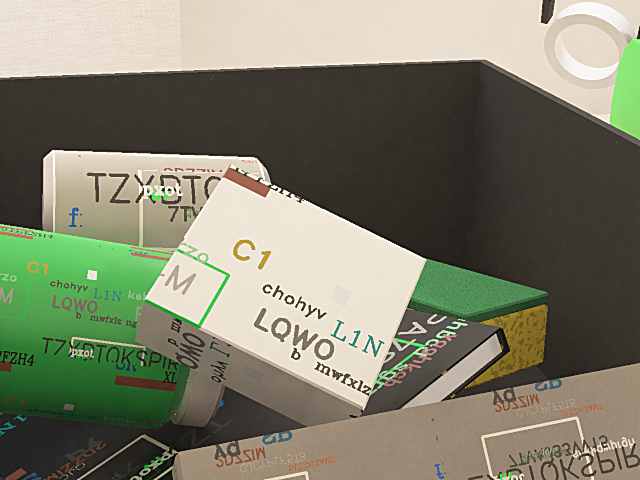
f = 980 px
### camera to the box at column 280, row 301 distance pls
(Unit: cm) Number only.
34.7

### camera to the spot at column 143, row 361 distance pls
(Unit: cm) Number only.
36.3

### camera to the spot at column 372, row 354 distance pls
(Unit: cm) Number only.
34.4

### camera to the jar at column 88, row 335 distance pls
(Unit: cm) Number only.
35.7

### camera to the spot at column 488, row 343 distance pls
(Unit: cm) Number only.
39.2

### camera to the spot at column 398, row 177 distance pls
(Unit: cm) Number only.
68.3

